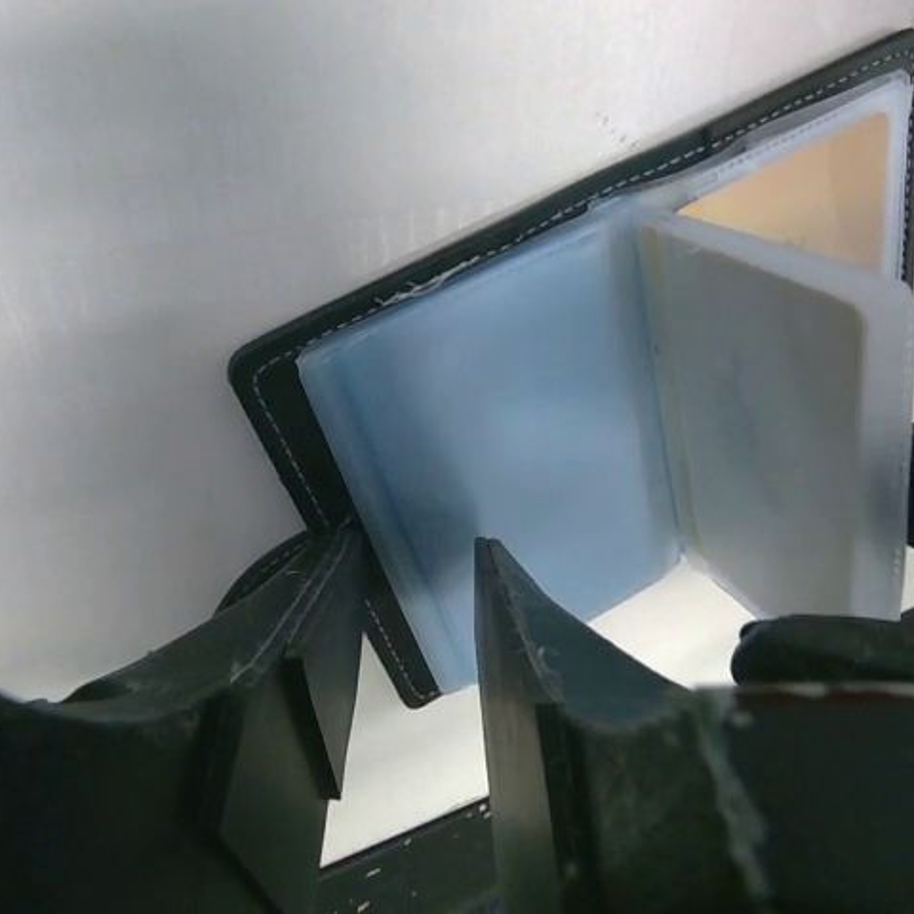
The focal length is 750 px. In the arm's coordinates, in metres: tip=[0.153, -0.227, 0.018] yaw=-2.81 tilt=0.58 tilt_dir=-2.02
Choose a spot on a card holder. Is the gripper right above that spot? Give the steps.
Card holder: at (556, 248)
Going straight down, the gripper lands at: (409, 538)
Offset right in the image ≈ 0.030 m
Offset up in the image ≈ 0.055 m
Image right, in the arm's axes = (cos(yaw), sin(yaw)) = (cos(-2.81), sin(-2.81)) = (-0.946, -0.326)
Image up, in the arm's axes = (-sin(yaw), cos(yaw)) = (0.326, -0.946)
Move = offset right × image right + offset up × image up = 0.030 × (-0.946, -0.326) + 0.055 × (0.326, -0.946) = (-0.010, -0.062) m
New position = tip + move = (0.153, -0.227) + (-0.010, -0.062) = (0.143, -0.289) m
Length of the move = √((-0.010)² + (-0.062)²) = 0.063 m
Lined up (within 0.02 m)? 0.063 ≥ 0.02, so no
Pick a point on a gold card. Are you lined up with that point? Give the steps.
Gold card: at (815, 200)
Going straight down, the gripper lands at: (409, 538)
Offset right in the image ≈ 0.094 m
Offset up in the image ≈ 0.060 m
Image right, in the arm's axes = (cos(yaw), sin(yaw)) = (cos(-2.81), sin(-2.81)) = (-0.946, -0.326)
Image up, in the arm's axes = (-sin(yaw), cos(yaw)) = (0.326, -0.946)
Move = offset right × image right + offset up × image up = 0.094 × (-0.946, -0.326) + 0.060 × (0.326, -0.946) = (-0.069, -0.087) m
New position = tip + move = (0.153, -0.227) + (-0.069, -0.087) = (0.084, -0.314) m
Length of the move = √((-0.069)² + (-0.087)²) = 0.111 m
Lined up (within 0.02 m)? 0.111 ≥ 0.02, so no
